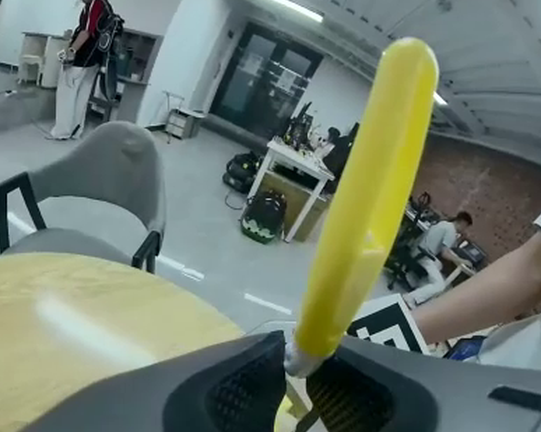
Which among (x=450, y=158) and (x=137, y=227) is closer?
(x=137, y=227)

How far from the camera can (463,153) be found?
3.180 metres

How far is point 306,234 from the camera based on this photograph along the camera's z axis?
7.158ft

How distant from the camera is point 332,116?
4522mm

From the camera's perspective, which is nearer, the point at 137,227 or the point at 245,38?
the point at 137,227

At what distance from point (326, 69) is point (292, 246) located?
4.227m

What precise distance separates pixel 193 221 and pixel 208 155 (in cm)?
182.1

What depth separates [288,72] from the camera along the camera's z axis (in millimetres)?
4248

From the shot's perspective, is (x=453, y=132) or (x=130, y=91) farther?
(x=453, y=132)

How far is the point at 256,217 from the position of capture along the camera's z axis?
1817mm

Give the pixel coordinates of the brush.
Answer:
[362,199]

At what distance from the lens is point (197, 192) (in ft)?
7.297

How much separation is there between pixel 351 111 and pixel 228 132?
2916 mm

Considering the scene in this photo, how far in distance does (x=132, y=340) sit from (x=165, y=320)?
51 mm

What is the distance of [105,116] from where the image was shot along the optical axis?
222.9 centimetres

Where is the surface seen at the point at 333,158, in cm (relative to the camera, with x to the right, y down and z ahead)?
(72.1, -67.4, 234.9)

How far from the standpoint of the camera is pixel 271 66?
424.4 cm

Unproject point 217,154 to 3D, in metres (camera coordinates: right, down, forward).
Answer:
(-0.899, -1.042, 3.490)
